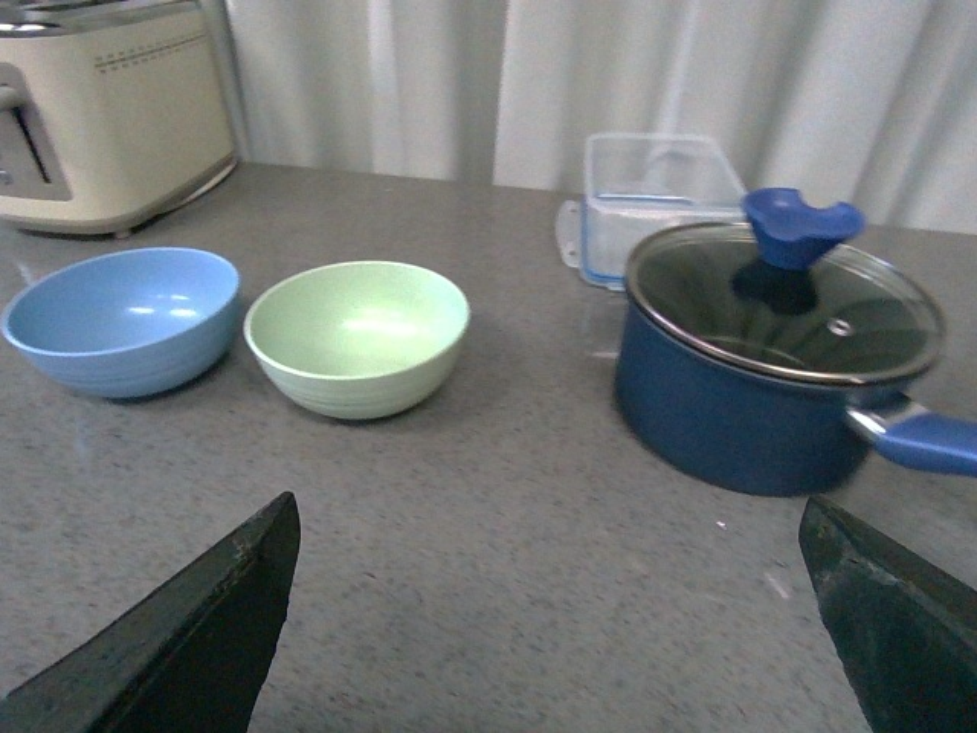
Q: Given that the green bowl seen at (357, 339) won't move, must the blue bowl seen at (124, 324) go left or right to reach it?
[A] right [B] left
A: A
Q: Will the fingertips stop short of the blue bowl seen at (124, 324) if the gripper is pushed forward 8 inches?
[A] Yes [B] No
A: A
